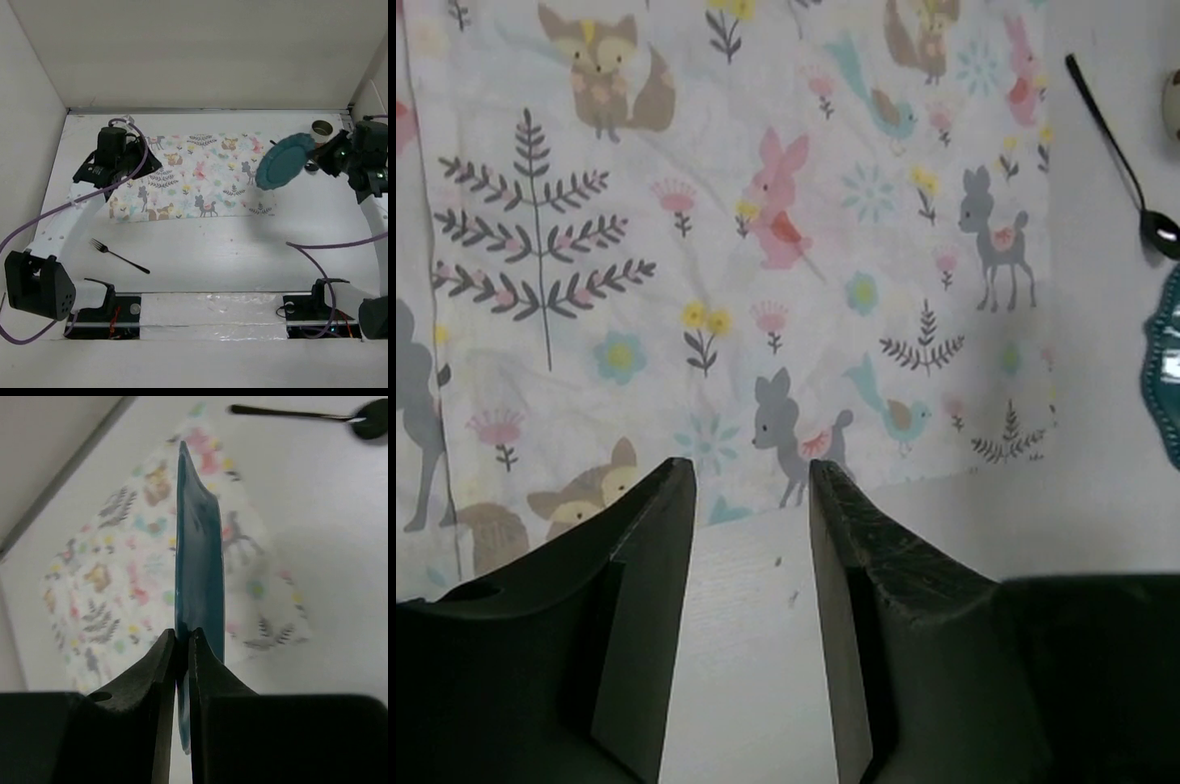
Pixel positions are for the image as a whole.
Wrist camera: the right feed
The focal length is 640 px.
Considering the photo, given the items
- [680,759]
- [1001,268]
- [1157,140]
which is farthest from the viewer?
[1157,140]

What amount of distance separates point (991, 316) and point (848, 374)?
0.14 metres

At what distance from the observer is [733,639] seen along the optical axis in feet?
1.21

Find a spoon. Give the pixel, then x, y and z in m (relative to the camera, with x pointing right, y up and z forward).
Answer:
(1120, 155), at (0.279, 0.198, 0.541)

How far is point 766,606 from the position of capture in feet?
1.24

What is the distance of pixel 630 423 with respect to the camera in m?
0.33

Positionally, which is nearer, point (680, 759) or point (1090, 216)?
point (680, 759)

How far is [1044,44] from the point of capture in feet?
1.58

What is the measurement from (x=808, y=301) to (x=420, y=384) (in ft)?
0.68

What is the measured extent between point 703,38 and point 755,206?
89mm

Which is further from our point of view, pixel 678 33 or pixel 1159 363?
pixel 1159 363

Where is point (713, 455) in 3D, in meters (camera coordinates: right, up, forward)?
(-0.041, -0.035, 0.352)

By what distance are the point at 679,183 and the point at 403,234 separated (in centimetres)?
13.2

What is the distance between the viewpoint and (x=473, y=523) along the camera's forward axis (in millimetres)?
287

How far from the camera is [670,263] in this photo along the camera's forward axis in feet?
1.09

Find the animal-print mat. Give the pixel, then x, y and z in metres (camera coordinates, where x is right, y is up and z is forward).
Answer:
(655, 245), at (-0.068, 0.075, 0.327)

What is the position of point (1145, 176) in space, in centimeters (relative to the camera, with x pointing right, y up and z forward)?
(31.2, 18.9, 56.4)

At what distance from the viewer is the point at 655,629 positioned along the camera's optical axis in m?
0.10

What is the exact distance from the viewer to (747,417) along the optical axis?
0.36m
